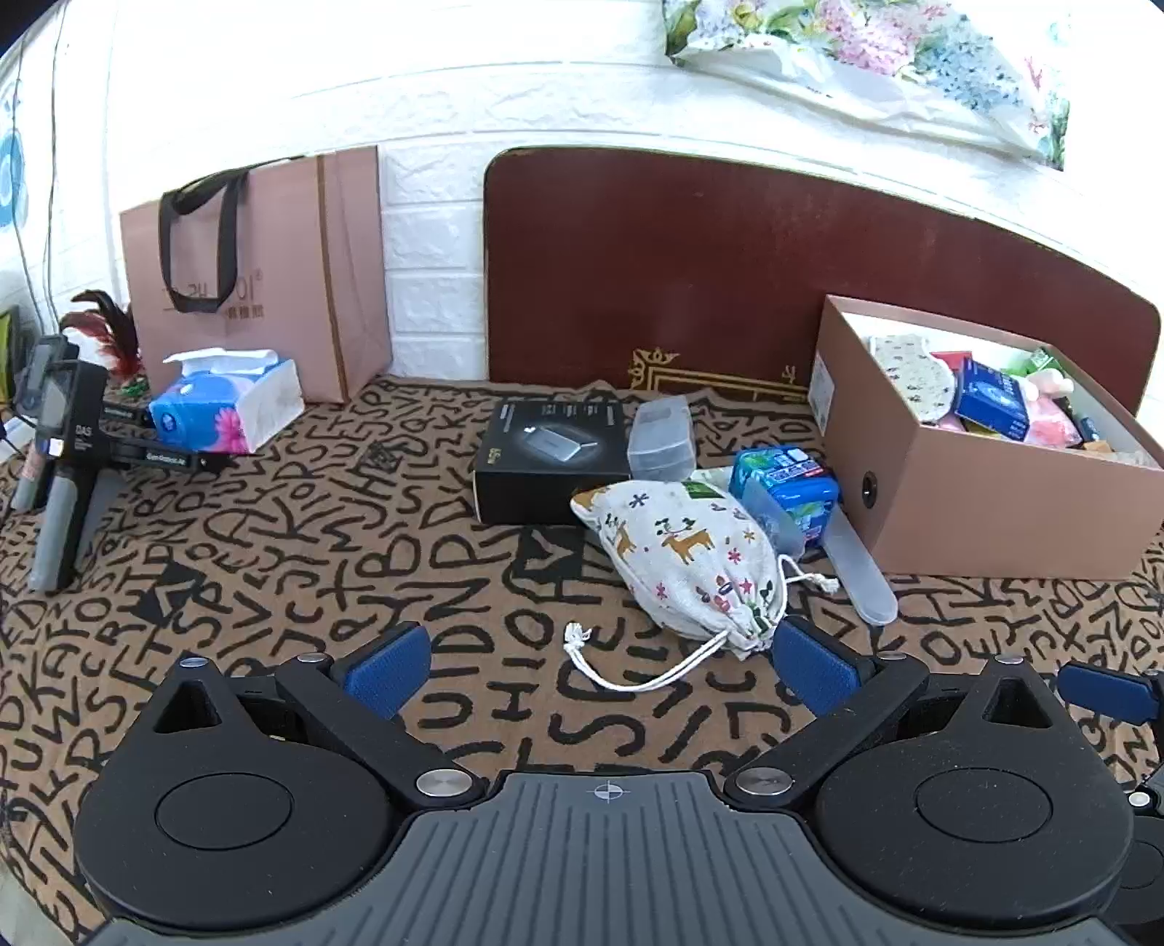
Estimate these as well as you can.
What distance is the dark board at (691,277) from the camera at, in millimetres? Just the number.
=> 500
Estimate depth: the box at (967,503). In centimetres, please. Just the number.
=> 29.5
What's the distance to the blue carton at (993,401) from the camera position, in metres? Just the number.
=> 0.295
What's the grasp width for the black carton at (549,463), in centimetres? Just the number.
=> 10.0
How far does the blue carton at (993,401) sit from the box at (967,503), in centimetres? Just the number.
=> 7.4
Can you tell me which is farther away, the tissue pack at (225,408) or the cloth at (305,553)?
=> tissue pack
